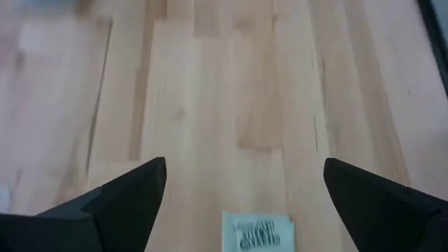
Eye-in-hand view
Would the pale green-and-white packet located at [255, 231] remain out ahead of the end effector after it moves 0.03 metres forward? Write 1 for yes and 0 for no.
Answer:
1
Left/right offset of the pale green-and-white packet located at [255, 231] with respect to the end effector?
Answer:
Right by 1.5 centimetres
